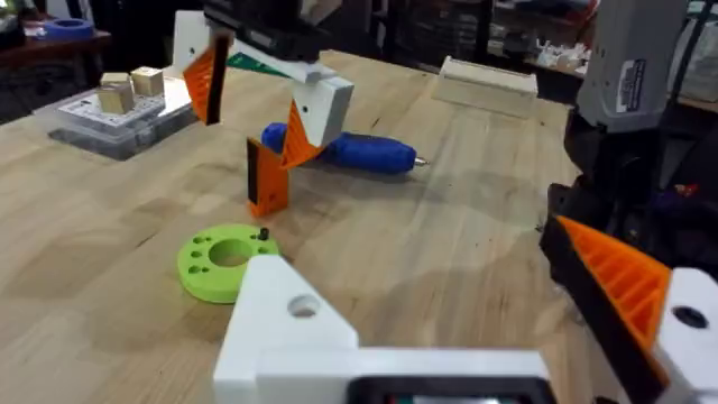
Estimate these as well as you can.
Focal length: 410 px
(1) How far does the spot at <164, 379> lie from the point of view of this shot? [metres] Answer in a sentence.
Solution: I'd say 0.287 meters.
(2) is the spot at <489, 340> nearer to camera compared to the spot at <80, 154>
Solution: Yes
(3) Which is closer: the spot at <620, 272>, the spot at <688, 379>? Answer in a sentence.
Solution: The closer one is the spot at <688, 379>.
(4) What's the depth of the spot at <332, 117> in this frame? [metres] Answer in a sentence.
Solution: The depth is 0.332 meters.
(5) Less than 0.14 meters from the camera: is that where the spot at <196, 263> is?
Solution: No
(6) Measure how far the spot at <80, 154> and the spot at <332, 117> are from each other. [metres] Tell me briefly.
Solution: Somewhere around 0.363 meters.
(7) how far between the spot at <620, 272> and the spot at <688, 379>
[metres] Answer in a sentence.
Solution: That's roughly 0.046 meters.
